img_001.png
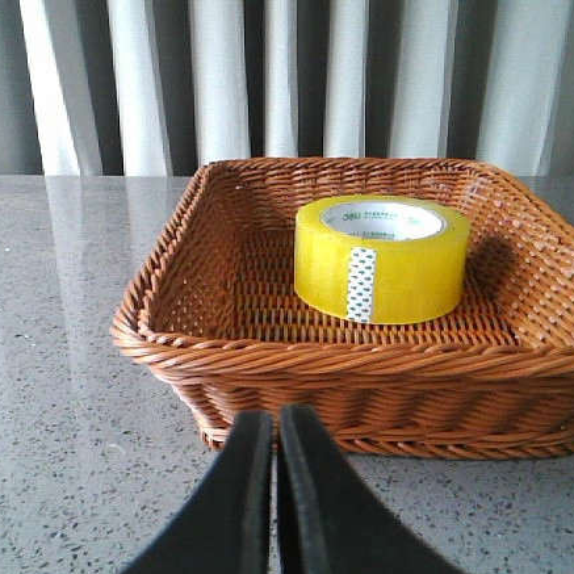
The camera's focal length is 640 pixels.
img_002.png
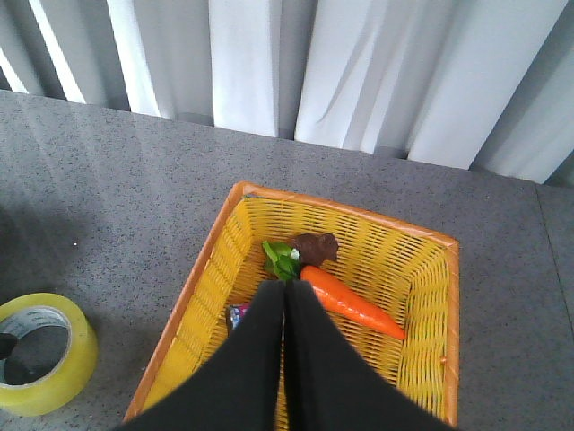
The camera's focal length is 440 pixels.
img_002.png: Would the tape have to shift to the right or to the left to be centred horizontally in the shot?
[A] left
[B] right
B

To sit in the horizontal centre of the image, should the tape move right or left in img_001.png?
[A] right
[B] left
B

